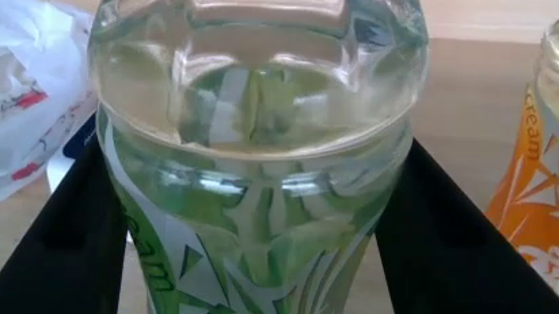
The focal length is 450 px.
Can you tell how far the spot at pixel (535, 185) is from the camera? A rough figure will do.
Its depth is about 22 centimetres.
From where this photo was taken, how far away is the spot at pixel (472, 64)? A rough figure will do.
54 centimetres.
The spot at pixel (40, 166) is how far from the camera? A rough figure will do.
That's 37 centimetres.
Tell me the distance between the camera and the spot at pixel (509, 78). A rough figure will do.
51 centimetres from the camera.
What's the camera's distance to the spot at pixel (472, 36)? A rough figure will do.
About 58 centimetres from the camera.
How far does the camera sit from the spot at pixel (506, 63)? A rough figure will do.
The camera is 54 centimetres from the spot at pixel (506, 63).
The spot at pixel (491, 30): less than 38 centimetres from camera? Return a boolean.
False
